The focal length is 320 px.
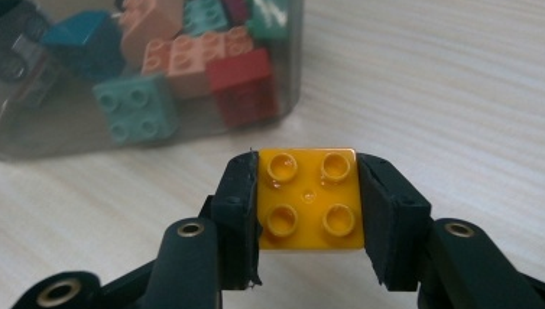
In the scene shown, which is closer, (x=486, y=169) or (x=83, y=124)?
(x=486, y=169)

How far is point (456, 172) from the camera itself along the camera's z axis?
0.504ft

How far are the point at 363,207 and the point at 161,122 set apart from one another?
12.1cm

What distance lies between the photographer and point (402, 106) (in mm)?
176

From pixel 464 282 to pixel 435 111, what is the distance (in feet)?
0.463

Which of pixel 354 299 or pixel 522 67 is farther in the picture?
pixel 522 67

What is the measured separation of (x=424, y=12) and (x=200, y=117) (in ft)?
0.543

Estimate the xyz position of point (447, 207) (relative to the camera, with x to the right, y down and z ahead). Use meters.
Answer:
(0.083, 0.025, 0.146)

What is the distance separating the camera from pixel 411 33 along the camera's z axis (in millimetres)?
202

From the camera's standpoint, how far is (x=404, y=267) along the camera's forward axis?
0.238 feet

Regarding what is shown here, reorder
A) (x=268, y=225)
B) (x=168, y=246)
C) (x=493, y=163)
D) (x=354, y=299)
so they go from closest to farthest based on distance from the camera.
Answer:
(x=168, y=246), (x=268, y=225), (x=354, y=299), (x=493, y=163)

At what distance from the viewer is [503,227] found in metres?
0.139

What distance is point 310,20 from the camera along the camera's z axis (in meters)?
0.220

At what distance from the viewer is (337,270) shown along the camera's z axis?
14.0 cm

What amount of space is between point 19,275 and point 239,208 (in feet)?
0.510

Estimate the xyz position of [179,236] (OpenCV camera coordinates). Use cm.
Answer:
(-2.0, 1.7, 6.7)

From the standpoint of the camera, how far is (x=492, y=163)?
0.503 feet

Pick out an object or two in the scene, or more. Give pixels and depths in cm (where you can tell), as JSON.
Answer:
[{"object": "clear plastic bin", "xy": [61, 148]}, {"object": "wooden table", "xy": [479, 93], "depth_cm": 17.4}, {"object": "four-stud brick", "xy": [310, 198], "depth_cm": 9.3}]
